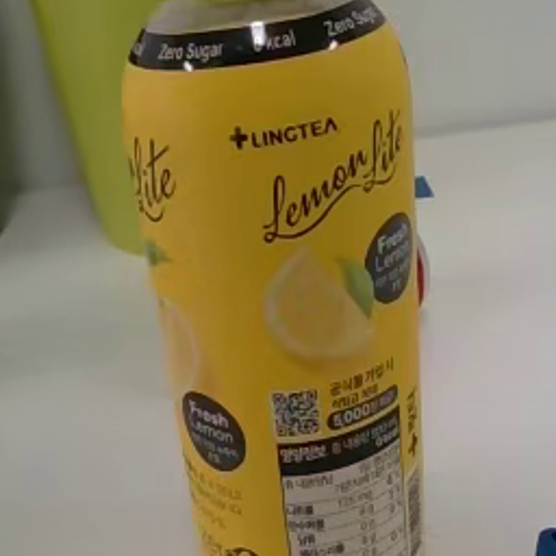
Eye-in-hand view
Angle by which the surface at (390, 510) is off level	90°
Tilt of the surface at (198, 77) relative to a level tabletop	62°
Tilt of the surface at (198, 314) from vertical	1°
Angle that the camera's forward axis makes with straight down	64°
